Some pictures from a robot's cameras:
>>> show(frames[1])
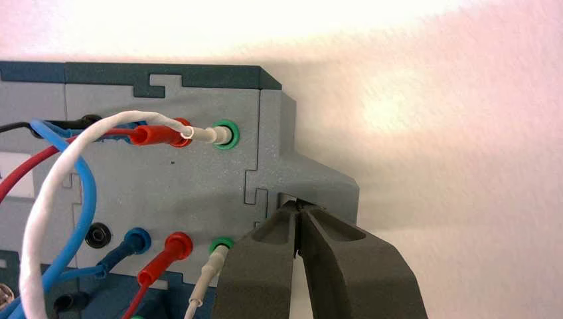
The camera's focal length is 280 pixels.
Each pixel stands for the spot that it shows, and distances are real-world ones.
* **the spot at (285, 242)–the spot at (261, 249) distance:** 1.0 cm
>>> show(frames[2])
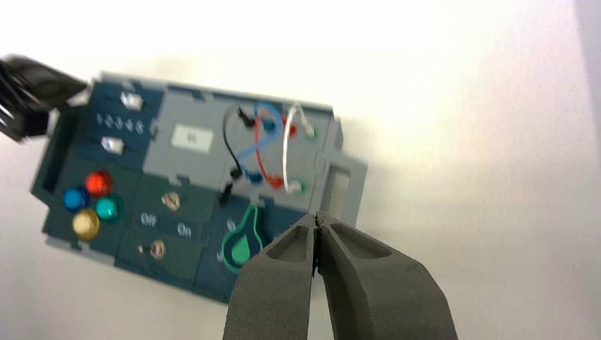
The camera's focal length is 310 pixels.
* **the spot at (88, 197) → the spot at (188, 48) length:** 26.2 cm
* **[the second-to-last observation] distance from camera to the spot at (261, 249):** 8.2 cm
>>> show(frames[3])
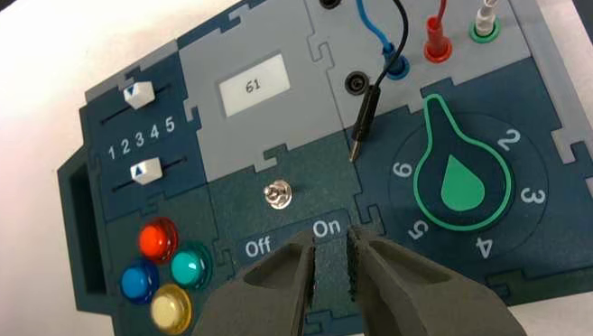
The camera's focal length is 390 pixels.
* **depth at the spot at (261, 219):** 24.2 cm
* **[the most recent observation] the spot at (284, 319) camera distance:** 7.3 cm
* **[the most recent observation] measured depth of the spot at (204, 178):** 26.4 cm
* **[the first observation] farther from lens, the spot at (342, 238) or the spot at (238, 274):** the spot at (342, 238)
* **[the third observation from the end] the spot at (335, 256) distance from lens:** 7.8 cm
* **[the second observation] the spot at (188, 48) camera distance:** 46.7 cm
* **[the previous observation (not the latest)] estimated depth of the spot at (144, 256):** 31.5 cm
